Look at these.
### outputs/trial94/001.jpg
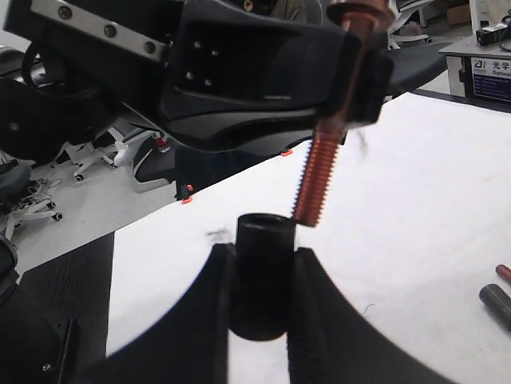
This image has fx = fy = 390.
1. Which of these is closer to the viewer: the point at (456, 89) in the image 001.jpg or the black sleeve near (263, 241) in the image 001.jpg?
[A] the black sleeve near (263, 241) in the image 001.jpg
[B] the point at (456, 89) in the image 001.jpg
A
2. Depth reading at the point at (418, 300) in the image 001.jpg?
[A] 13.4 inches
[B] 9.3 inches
A
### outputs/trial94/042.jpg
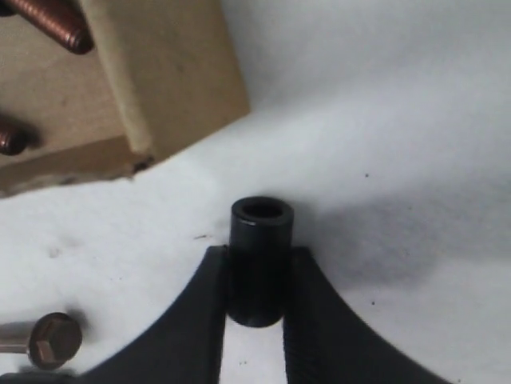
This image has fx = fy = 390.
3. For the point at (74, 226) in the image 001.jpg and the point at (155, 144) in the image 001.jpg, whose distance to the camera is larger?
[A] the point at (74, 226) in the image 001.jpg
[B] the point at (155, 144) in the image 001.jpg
A
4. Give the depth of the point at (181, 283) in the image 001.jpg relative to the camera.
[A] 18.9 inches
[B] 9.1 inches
A
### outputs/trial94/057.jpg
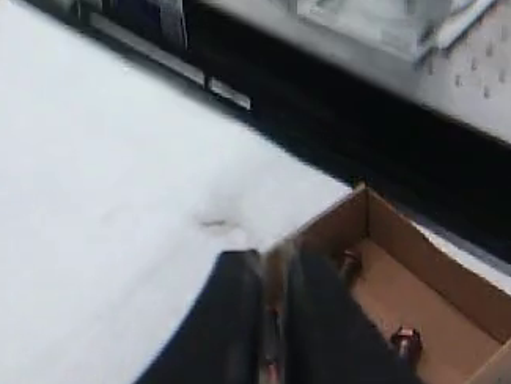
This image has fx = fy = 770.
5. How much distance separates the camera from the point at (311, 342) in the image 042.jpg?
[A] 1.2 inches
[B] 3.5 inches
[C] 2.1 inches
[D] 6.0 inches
B
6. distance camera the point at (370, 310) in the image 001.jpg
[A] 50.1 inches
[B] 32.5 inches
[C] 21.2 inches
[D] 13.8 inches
D
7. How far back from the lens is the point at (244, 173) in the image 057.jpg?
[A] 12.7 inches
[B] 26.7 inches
B
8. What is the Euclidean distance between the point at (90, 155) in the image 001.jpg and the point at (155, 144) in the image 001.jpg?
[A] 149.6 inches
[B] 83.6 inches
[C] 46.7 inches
B
